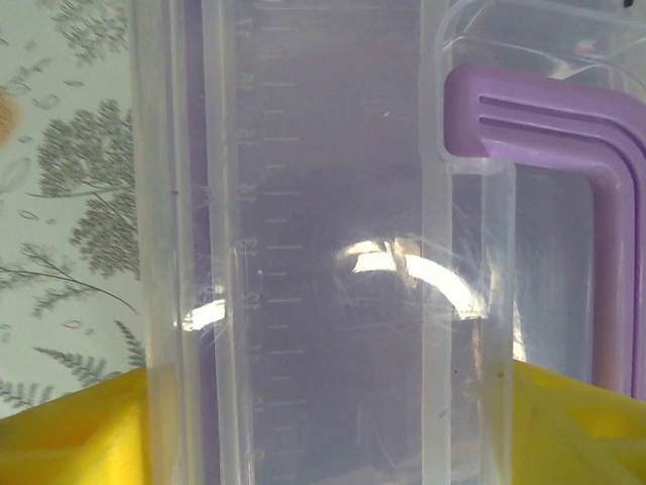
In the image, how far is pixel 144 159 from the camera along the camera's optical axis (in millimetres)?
194

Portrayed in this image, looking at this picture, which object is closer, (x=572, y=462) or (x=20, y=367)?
(x=572, y=462)

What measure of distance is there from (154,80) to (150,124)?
0.068 feet

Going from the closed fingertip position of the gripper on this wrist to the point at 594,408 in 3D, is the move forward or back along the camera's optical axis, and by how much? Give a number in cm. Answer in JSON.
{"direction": "back", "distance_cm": 2.4}

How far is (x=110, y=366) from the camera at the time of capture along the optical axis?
20.3 centimetres

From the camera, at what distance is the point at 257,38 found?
0.596 ft

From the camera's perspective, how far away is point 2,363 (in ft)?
0.66

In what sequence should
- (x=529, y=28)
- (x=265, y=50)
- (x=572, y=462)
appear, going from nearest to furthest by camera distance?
(x=572, y=462), (x=265, y=50), (x=529, y=28)

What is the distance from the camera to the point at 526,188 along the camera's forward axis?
209 millimetres

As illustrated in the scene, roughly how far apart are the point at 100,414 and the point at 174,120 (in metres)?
0.15

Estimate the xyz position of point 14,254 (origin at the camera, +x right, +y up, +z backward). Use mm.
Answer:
(-158, -6, -197)

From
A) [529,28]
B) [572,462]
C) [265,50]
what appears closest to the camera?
[572,462]

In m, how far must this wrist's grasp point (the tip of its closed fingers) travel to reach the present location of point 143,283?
0.14

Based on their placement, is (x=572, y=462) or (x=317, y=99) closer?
(x=572, y=462)

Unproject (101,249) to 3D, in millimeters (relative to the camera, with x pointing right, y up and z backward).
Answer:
(-115, -3, -199)

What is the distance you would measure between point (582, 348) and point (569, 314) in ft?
0.07

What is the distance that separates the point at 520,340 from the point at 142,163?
0.22 meters

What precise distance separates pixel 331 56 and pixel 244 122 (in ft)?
0.17

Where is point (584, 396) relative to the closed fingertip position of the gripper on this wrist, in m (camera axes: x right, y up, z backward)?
(0.046, 0.006, 0.021)

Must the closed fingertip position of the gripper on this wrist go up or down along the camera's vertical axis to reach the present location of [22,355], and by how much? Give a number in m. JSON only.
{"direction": "down", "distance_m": 0.023}

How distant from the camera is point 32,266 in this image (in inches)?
7.79

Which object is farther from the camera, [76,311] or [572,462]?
[76,311]

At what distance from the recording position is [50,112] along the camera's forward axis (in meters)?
0.19

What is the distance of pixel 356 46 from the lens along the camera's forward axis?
0.625ft

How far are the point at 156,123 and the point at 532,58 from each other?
200 millimetres

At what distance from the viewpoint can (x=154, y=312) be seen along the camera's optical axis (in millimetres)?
197

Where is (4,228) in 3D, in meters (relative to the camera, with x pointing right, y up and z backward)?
(-0.162, 0.007, -0.196)
